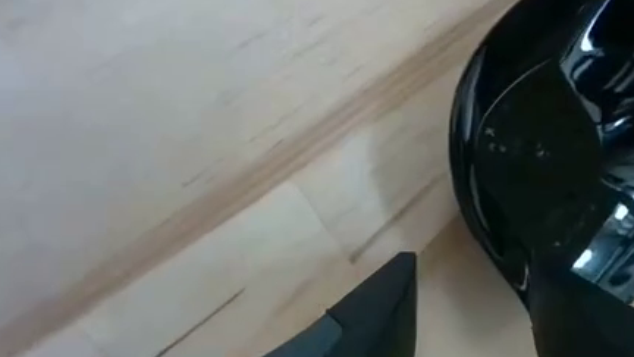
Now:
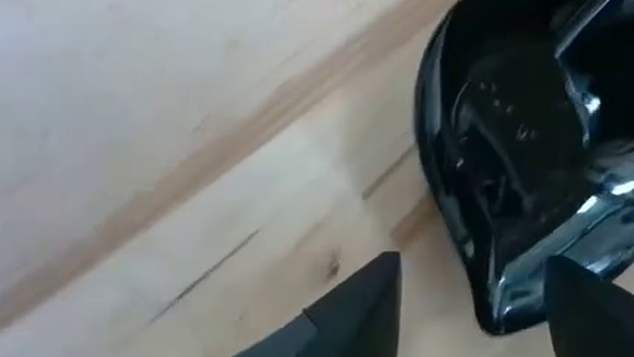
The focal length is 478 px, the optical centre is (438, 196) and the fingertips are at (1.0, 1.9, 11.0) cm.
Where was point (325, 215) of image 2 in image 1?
[311, 276]
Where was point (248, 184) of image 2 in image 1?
[235, 243]
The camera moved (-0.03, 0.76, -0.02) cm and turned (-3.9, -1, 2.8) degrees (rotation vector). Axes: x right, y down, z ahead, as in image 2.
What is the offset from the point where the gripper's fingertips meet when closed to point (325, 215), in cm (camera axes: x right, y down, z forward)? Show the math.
In image 1: (311, 276)
Lens distortion: small
With the camera's turn undone = (311, 276) rotated by (3.9, 1, -2.8) degrees = (324, 248)
Parallax in y = 248 - 215 = 33 px
Pixels from centre = 248 - 196 = 52 px
Depth = (focal length · move down - pixels from centre · move ahead) / parallax = (478 · 0.76 - 52 · (-0.02)) / 33 = (363.28 - (-1.04)) / 33 = 364.32 / 33 = 11.0 cm
Right of the camera = (x - centre x) · depth / focal length = (325 - 438) · 11.0 / 478 = -2.6 cm
Down from the camera = (y - centre y) · depth / focal length = (215 - 196) · 11.0 / 478 = 0.4 cm
Offset = (right, down, depth) - fingertips = (-2.6, 0.4, 11.0) - (1.0, 1.9, 11.0) = (-3.6, -1.5, 0.0) cm
Between the fingers? maybe
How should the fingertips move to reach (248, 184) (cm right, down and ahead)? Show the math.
In image 1: (235, 243)
Lens distortion: small
With the camera's turn undone = (235, 243) rotated by (3.9, 1, -2.8) degrees = (247, 220)
Parallax in y = 220 - 184 = 36 px
Pixels from centre = 220 - 196 = 24 px
Depth = (focal length · move down - pixels from centre · move ahead) / parallax = (478 · 0.76 - 24 · (-0.02)) / 36 = (363.28 - (-0.48)) / 36 = 363.76 / 36 = 10.1 cm
Right of the camera = (x - centre x) · depth / focal length = (248 - 438) · 10.1 / 478 = -4.0 cm
Down from the camera = (y - centre y) · depth / focal length = (184 - 196) · 10.1 / 478 = -0.3 cm
Offset = (right, down, depth) - fingertips = (-4.0, -0.3, 10.1) - (1.0, 1.9, 11.0) = (-5.0, -2.2, -0.9) cm
Between the fingers? no
